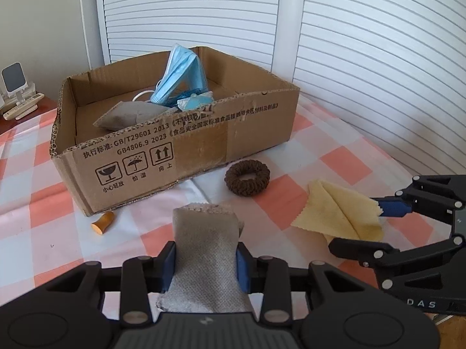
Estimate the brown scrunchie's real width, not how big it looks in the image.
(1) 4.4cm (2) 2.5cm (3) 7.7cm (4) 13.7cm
1
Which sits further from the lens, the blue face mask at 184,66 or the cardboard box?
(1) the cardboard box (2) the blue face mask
2
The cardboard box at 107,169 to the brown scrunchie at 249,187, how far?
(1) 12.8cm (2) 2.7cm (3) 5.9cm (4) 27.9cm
1
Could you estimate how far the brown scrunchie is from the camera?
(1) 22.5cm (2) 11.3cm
1
